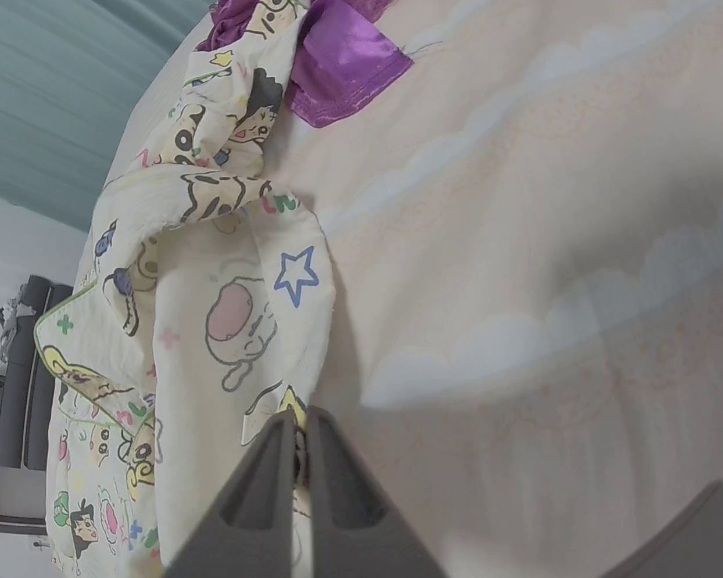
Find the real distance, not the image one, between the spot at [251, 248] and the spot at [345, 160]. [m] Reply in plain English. The distance from the spot at [251, 248] to the spot at [345, 160] is 0.059 m.
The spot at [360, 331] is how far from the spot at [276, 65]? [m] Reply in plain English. The direct distance between the spot at [276, 65] and the spot at [360, 331] works out to 0.164 m.
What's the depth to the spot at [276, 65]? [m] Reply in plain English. The spot at [276, 65] sits 0.148 m from the camera.
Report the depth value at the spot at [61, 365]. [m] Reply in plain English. The camera is separated from the spot at [61, 365] by 0.081 m.
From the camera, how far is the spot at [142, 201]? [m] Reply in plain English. The depth at the spot at [142, 201] is 0.086 m.
